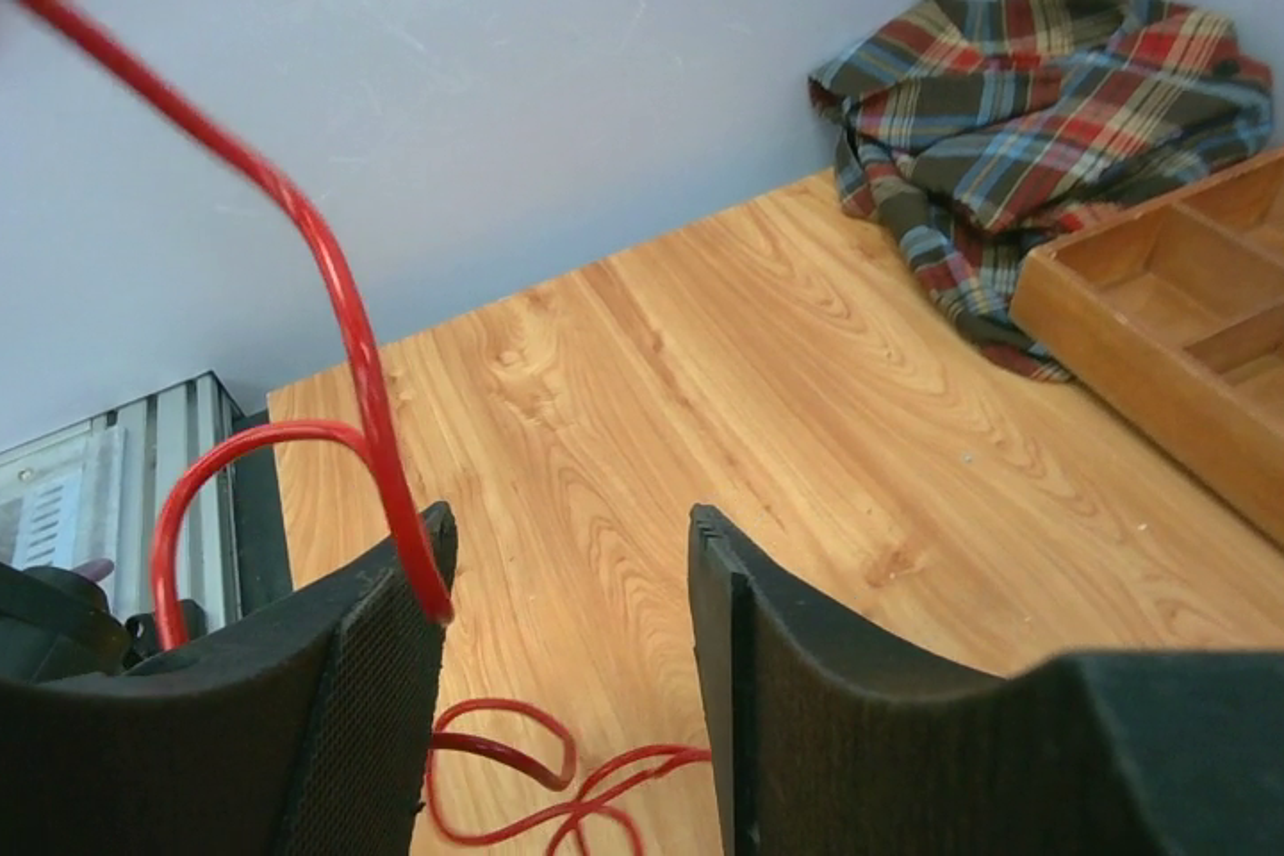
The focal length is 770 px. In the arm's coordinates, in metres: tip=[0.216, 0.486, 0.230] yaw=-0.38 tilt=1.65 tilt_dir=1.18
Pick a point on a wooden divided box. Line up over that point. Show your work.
Wooden divided box: at (1197, 302)
Spot straight below the gripper: below the picture
Gap right in the picture ≈ 0.308 m
Gap up in the picture ≈ 0.254 m
Picture right, in the arm's axes = (cos(yaw), sin(yaw)) = (cos(-0.38), sin(-0.38)) = (0.929, -0.371)
Picture up, in the arm's axes = (-sin(yaw), cos(yaw)) = (0.371, 0.929)
Move = gap right · picture right + gap up · picture up = 0.308 · (0.929, -0.371) + 0.254 · (0.371, 0.929) = (0.380, 0.122) m
New position = tip + move = (0.216, 0.486) + (0.380, 0.122) = (0.596, 0.608) m
Length of the move = √(0.380² + 0.122²) = 0.399 m
Lined up already (within 0.02 m)? 0.399 ≥ 0.02, so no
